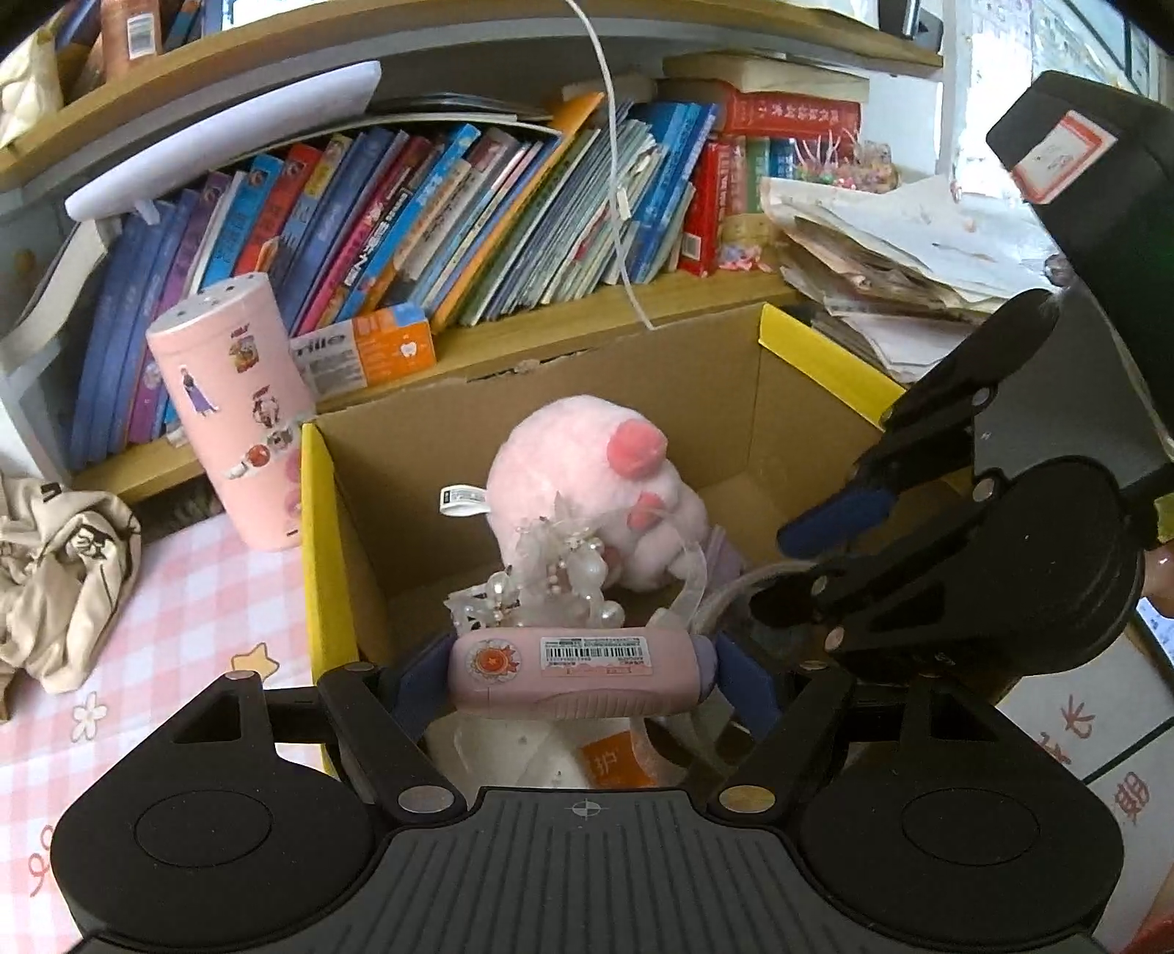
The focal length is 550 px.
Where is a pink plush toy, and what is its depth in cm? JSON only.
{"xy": [587, 478], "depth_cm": 21.1}
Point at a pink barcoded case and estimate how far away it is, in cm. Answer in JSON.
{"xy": [579, 664], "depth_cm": 13.5}
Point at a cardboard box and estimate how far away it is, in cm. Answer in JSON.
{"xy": [315, 551], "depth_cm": 15.4}
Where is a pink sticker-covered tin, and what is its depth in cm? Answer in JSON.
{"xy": [227, 412], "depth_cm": 25.0}
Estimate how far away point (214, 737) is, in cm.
7.3
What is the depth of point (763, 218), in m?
0.52
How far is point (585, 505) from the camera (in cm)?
21.2
